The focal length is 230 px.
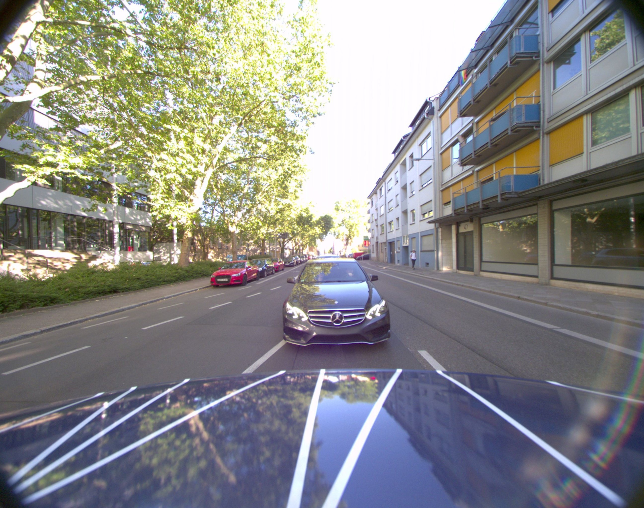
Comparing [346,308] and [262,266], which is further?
[262,266]

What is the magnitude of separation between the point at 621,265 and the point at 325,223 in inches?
1549

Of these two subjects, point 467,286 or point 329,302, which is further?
point 467,286

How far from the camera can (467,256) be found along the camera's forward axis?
1406 cm

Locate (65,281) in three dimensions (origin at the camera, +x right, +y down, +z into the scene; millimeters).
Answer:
(-9826, 965, 8627)

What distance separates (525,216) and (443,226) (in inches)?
270

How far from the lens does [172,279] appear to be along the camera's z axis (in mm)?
12740

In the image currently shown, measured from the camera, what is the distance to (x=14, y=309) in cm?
636

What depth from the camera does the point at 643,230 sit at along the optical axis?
14.9 metres

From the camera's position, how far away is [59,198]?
18346 mm

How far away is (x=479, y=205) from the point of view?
424 inches

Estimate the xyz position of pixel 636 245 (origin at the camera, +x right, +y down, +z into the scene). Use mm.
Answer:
(20319, -691, 14674)

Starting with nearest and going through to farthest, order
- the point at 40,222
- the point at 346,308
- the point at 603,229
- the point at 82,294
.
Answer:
the point at 346,308
the point at 82,294
the point at 603,229
the point at 40,222

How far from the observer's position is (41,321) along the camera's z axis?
250 inches

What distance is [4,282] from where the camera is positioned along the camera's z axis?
7.30 meters

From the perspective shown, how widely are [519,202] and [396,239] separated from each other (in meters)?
18.8

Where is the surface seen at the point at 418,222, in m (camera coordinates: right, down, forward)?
(8.89, -3.20, 21.10)

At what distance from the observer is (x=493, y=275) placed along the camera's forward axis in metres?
11.9

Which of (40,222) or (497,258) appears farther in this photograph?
(40,222)

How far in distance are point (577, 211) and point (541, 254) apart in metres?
1.86

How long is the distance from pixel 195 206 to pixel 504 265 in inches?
716

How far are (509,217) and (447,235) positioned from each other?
19.7 ft

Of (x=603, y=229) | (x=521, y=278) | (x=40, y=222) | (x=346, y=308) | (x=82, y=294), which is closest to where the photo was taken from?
(x=346, y=308)
